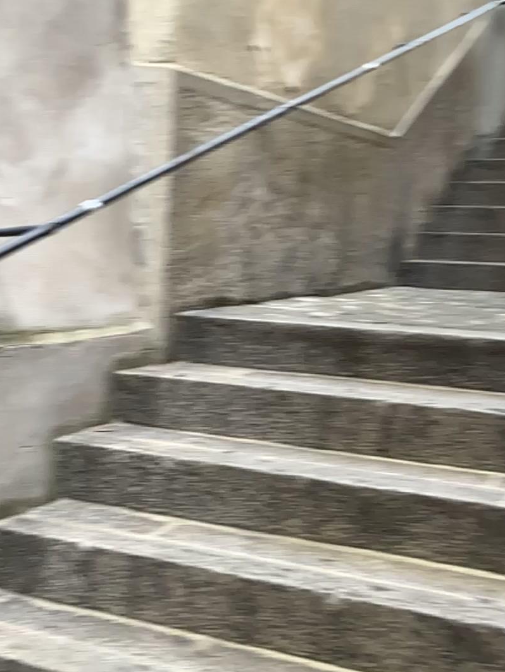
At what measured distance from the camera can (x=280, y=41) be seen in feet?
13.3

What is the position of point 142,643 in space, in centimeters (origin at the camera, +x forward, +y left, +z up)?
(216, 24, -67)

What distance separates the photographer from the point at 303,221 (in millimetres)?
4377

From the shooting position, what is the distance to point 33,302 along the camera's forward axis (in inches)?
108

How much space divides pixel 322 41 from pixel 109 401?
2.31 metres

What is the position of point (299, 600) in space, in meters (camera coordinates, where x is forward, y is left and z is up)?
(2.11, -0.10, -0.56)

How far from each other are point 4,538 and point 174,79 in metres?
1.64

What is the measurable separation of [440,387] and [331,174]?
2.10 m

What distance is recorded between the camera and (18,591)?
237cm

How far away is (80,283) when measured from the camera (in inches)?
117

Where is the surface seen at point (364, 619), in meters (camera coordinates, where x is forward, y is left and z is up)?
(2.07, -0.23, -0.58)

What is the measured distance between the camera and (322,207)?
457cm

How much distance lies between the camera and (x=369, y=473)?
2.48 metres

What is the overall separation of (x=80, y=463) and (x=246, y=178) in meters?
1.55

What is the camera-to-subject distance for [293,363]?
2.98 meters

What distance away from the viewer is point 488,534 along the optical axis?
2.28m
